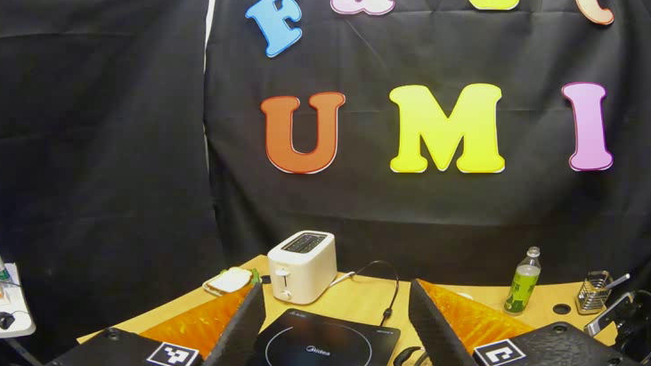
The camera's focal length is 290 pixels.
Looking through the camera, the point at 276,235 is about 38.2 inches away.
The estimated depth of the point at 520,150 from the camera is 25.4 inches.
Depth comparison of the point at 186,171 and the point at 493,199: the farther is the point at 186,171.
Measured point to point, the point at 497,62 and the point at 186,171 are 44.1 inches apart.
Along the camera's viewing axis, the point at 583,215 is 22.9 inches out.
